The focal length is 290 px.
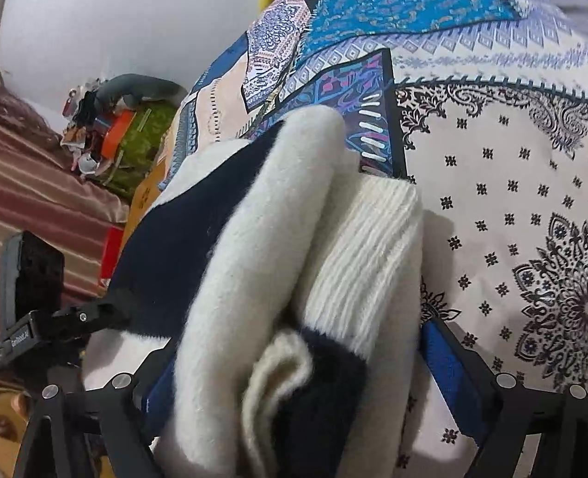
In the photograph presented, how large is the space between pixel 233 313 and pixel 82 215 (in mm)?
1958

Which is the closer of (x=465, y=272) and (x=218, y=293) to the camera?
(x=218, y=293)

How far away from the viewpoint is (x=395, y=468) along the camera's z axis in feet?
0.28

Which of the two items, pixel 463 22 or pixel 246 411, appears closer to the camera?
pixel 246 411

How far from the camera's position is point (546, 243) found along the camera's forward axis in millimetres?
106

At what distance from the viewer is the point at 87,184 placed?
5.152 ft

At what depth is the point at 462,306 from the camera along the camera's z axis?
0.12m

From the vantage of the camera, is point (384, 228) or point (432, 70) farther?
point (432, 70)

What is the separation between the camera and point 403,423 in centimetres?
9.4

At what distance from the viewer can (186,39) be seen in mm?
1155

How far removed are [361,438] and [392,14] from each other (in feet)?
1.24

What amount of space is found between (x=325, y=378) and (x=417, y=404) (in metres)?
0.05

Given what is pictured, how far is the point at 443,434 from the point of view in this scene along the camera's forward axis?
82 mm

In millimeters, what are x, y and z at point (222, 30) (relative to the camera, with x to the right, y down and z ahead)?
(-382, -1051, 1132)

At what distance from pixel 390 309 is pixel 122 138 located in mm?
1651

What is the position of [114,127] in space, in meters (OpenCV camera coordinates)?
(-1.008, -0.620, 1.277)

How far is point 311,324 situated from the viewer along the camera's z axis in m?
0.09
